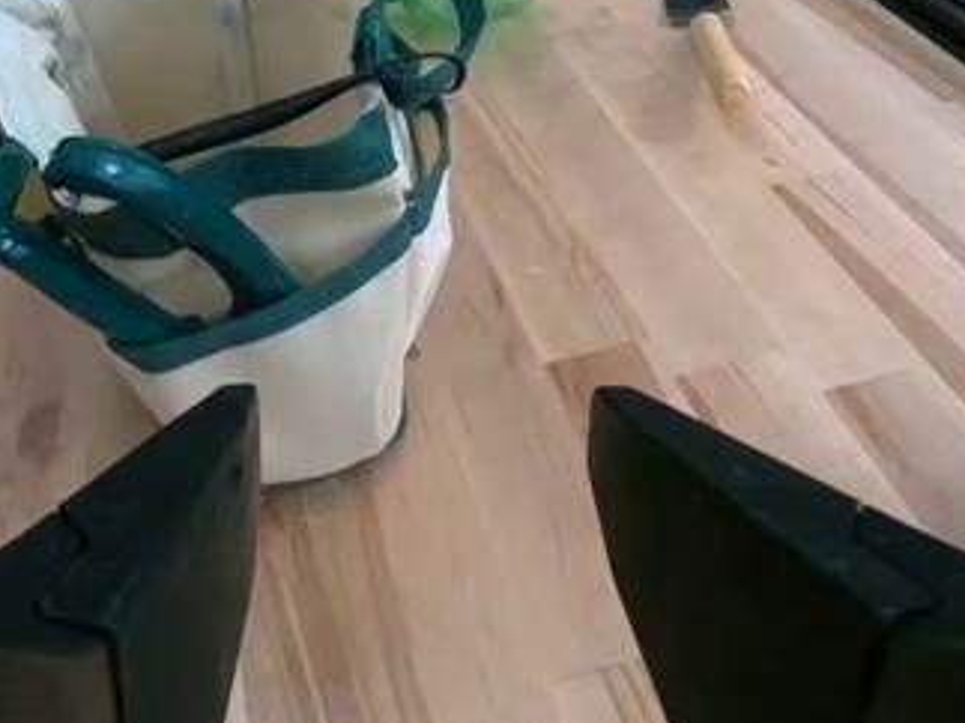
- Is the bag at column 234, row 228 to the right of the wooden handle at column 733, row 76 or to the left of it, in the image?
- left
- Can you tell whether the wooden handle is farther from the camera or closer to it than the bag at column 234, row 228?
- farther
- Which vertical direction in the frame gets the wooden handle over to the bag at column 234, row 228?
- down
